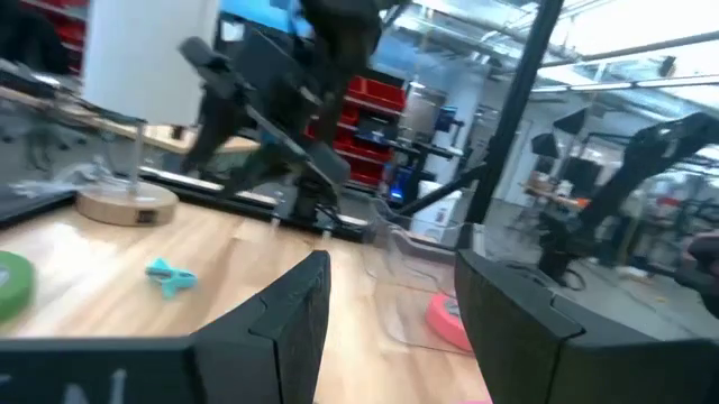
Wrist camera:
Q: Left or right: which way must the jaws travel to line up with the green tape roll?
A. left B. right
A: A
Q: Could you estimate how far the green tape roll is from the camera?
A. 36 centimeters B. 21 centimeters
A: A
